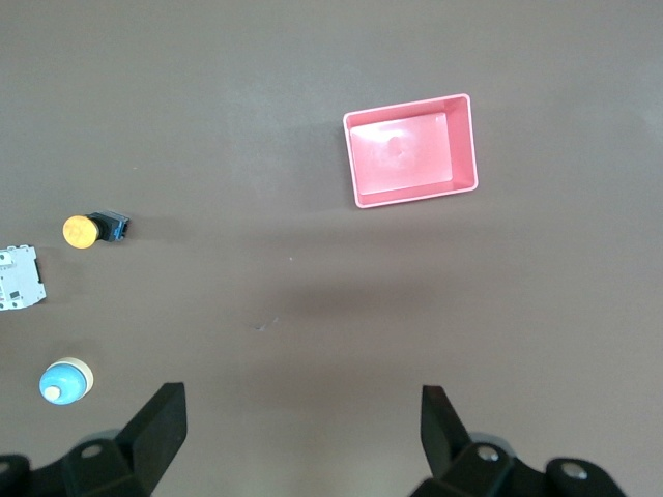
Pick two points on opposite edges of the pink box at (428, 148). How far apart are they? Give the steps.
Real size ≈ 15.2 cm
Edges: (350, 161), (472, 141)
Size in the image = √((472 − 350)² + (161 − 141)²) = 124 px
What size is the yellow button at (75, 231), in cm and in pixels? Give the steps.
Real size ≈ 3.9 cm
Edges: (63, 231), (97, 231)
Size in the image = 97 − 63 = 34 px
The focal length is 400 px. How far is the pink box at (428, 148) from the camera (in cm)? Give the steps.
Distance from the camera = focal length × real size ÷ size in the image = 400 × 15.2 ÷ 124 = 49.0 cm
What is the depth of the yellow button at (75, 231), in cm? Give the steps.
Distance from the camera = focal length × real size ÷ size in the image = 400 × 3.9 ÷ 34 = 45.9 cm
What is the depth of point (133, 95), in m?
0.510
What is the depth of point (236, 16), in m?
0.492
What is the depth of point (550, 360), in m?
0.587
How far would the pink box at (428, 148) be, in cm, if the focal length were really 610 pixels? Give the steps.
Distance from the camera = focal length × real size ÷ size in the image = 610 × 15.2 ÷ 124 = 74.8 cm
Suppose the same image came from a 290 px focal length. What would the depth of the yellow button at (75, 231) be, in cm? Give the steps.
Distance from the camera = focal length × real size ÷ size in the image = 290 × 3.9 ÷ 34 = 33.3 cm
